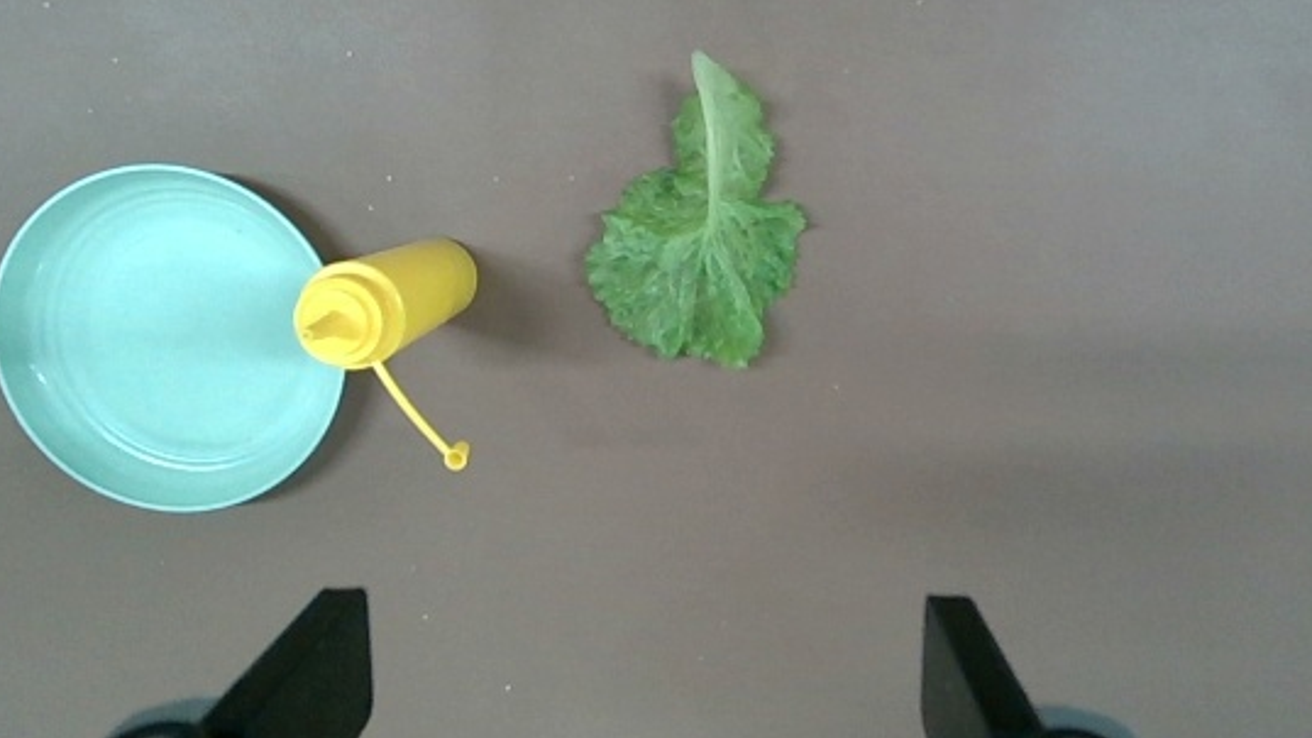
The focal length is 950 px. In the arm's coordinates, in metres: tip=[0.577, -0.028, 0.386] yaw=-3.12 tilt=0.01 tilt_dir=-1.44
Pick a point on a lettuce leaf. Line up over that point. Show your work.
Lettuce leaf: at (692, 262)
Going straight down, the gripper lands at: (692, 307)
Gap right in the picture ≈ 0.001 m
Gap up in the picture ≈ 0.026 m
Picture right, in the arm's axes = (cos(yaw), sin(yaw)) = (cos(-3.12), sin(-3.12)) = (-1.000, -0.022)
Picture up, in the arm's axes = (-sin(yaw), cos(yaw)) = (0.022, -1.000)
Move = gap right · picture right + gap up · picture up = 0.001 · (-1.000, -0.022) + 0.026 · (0.022, -1.000) = (0.000, -0.026) m
Goal = tip + move = (0.577, -0.028) + (0.000, -0.026) = (0.577, -0.054) m
Distance to move = √(0.000² + (-0.026)²) = 0.026 m
Lined up before the move (within 0.02 m)? 0.026 ≥ 0.02, so no
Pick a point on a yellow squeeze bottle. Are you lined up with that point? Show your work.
Yellow squeeze bottle: at (377, 304)
Going straight down, the gripper lands at: (692, 307)
Gap right in the picture ≈ -0.130 m
Gap up in the picture ≈ 0.023 m
Picture right, in the arm's axes = (cos(yaw), sin(yaw)) = (cos(-3.12), sin(-3.12)) = (-1.000, -0.022)
Picture up, in the arm's axes = (-sin(yaw), cos(yaw)) = (0.022, -1.000)
Move = gap right · picture right + gap up · picture up = -0.130 · (-1.000, -0.022) + 0.023 · (0.022, -1.000) = (0.131, -0.020) m
Goal = tip + move = (0.577, -0.028) + (0.131, -0.020) = (0.708, -0.048) m
Distance to move = √(0.131² + (-0.020)²) = 0.133 m
Lined up (within 0.02 m)? 0.133 ≥ 0.02, so no
